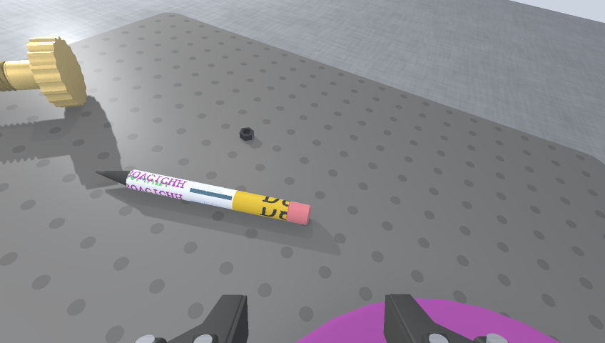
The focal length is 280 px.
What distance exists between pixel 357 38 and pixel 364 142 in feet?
0.720

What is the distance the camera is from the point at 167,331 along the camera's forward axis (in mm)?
123

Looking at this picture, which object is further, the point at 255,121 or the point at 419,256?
the point at 255,121

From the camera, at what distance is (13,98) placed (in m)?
0.213

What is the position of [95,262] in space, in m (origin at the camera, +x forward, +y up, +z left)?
(0.139, -0.046, 0.104)

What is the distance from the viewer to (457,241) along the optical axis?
0.567 feet

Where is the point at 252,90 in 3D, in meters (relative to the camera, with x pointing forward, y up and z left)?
(0.260, 0.076, 0.047)

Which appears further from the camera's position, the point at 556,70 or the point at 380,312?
the point at 556,70

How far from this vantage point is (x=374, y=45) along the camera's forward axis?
1.212 ft

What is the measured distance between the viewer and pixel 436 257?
0.536 feet

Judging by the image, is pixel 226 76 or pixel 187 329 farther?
pixel 226 76

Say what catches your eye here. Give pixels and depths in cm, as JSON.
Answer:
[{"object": "bolt", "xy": [47, 71], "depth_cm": 18.2}, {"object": "marker", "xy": [211, 195], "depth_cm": 16.1}, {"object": "nut", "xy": [246, 133], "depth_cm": 21.7}]

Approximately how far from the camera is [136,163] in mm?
184

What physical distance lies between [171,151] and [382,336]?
17.1cm

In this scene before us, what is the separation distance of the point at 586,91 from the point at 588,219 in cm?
25.8

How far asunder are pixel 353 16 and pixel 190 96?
319 mm

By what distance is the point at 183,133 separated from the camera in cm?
20.9

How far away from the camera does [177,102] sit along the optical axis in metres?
0.234
